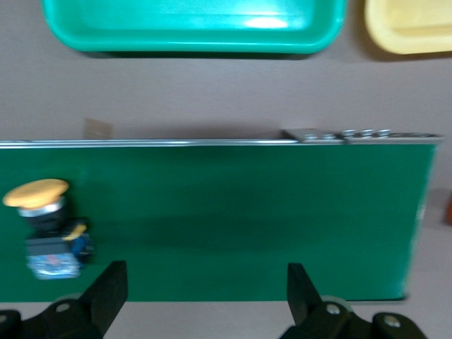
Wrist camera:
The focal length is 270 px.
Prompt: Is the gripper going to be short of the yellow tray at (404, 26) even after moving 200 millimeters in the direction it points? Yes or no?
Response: No

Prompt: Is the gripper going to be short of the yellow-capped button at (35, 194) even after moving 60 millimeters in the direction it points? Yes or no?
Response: No

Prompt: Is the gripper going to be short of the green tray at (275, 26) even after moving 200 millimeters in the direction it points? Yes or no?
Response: No

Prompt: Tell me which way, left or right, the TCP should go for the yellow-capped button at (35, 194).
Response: Left

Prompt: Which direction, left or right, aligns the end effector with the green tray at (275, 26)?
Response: Right

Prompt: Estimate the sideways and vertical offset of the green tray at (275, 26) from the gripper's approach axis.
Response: Right by 56 millimeters and up by 182 millimeters

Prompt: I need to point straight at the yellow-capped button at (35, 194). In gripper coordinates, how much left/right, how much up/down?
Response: Left by 132 millimeters and up by 37 millimeters

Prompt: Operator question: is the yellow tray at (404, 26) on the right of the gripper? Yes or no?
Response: Yes

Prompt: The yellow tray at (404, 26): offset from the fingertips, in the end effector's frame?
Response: Right by 174 millimeters, up by 181 millimeters and forward by 106 millimeters

